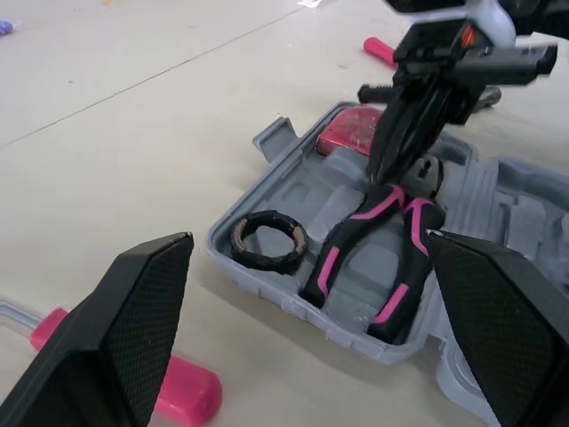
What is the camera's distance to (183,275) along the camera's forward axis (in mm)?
94

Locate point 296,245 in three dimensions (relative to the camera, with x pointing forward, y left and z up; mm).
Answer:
(197, -7, -18)

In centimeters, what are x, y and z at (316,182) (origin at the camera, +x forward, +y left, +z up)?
(25.3, -2.4, 2.3)

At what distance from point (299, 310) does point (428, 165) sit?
147 mm

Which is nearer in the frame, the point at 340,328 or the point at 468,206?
the point at 340,328

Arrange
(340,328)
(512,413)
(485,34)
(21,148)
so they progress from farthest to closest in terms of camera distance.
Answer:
(21,148)
(485,34)
(340,328)
(512,413)

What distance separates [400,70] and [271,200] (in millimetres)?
117

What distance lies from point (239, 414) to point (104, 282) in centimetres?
11.3

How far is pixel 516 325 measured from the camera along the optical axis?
6.3cm

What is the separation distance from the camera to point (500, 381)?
6.8cm

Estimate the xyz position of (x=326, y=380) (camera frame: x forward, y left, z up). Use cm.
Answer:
(16.4, -2.0, -7.9)

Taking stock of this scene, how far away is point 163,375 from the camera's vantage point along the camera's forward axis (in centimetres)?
7.7

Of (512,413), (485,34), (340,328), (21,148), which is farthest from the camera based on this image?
(21,148)

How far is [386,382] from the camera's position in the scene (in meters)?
0.16

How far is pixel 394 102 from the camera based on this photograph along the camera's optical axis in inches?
8.53

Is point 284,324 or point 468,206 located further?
point 468,206

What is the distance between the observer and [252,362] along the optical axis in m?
0.17

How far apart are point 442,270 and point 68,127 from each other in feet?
1.05

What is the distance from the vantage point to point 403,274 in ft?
0.60

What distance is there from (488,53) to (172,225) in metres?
0.21

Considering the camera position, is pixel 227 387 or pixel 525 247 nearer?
pixel 227 387

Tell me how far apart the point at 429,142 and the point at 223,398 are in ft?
0.60

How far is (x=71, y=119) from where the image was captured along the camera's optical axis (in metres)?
0.30
